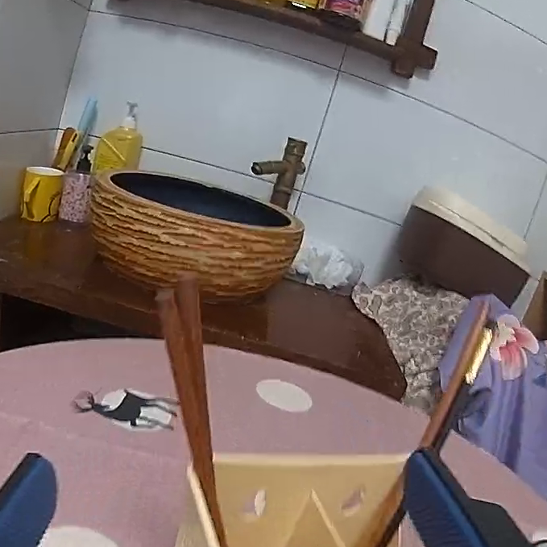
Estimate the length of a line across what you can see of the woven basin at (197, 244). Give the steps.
Actual size ≈ 34.7 cm
Edge pixels: (88, 217), (293, 260)
Apparent size = sqrt((293 - 88)^2 + (260 - 217)^2) = 209 px
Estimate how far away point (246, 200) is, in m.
0.995
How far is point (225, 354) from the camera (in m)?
0.658
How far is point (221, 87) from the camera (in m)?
1.015
